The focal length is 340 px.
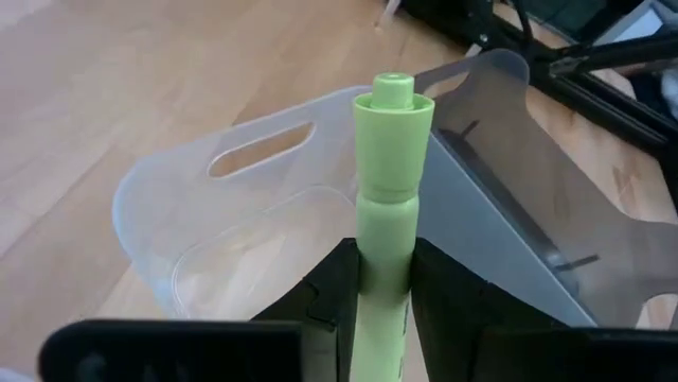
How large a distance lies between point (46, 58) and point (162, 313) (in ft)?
0.567

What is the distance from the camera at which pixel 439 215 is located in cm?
20.1

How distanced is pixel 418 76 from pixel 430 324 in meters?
0.170

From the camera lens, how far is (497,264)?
7.15 inches

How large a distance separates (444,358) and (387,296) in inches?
1.17

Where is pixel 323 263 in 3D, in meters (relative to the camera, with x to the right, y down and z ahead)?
(-0.005, 0.017, 0.084)

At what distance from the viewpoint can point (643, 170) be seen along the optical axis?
42.5 centimetres

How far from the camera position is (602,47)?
0.379 metres

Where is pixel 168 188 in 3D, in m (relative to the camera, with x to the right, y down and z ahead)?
(-0.063, -0.002, 0.125)

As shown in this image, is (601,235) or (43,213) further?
(601,235)

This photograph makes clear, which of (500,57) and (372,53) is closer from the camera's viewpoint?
(500,57)

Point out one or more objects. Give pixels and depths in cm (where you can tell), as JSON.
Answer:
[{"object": "lime marker", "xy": [386, 202], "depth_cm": 8.7}, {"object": "clear tray", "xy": [229, 229]}]

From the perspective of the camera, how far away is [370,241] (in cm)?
9.1

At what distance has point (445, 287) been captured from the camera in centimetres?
7.2

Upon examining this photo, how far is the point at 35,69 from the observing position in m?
0.201

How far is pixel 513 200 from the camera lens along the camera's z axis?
0.299m

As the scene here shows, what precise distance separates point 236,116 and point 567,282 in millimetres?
285

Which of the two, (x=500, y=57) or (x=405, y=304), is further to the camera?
(x=500, y=57)
